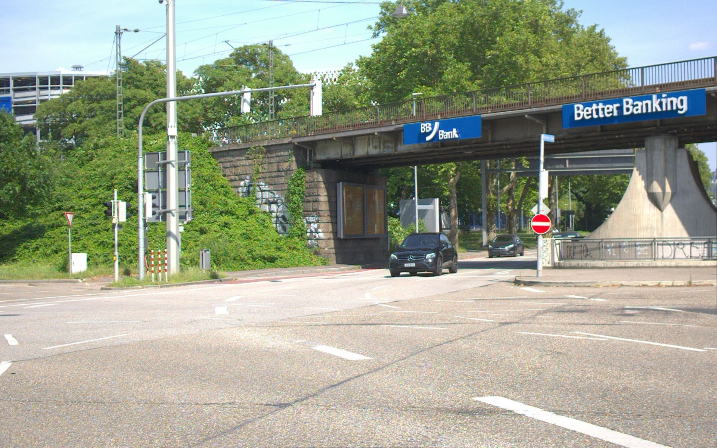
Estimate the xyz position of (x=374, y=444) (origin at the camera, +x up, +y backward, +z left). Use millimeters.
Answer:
(-1369, -7823, -112)

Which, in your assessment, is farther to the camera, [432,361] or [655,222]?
[655,222]

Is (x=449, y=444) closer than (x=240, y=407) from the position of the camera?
Yes

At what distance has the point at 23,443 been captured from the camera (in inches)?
326

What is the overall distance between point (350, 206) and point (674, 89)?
22.2 metres

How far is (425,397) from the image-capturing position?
981cm

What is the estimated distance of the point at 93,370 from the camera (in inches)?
478

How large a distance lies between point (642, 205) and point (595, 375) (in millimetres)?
36987

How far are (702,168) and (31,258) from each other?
107ft

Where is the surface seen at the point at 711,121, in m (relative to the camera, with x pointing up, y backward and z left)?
(3.43, -45.33, -12.60)

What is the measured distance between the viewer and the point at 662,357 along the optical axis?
1238 cm

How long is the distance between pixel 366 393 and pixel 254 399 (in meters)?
0.89

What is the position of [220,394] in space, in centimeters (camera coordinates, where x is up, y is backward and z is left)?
(-141, -1033, 109)

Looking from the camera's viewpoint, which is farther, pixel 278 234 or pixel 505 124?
pixel 278 234

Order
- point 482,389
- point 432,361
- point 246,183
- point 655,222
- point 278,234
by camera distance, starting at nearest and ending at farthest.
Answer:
point 482,389 → point 432,361 → point 655,222 → point 278,234 → point 246,183

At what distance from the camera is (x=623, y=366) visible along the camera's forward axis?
11509 mm

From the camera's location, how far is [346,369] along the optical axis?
38.5ft

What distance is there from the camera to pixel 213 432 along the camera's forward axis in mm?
8512

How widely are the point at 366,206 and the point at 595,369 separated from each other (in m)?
54.7

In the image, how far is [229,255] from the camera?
193 ft

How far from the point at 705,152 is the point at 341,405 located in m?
43.6

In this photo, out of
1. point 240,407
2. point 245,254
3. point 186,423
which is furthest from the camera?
point 245,254

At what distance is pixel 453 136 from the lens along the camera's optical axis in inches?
2148
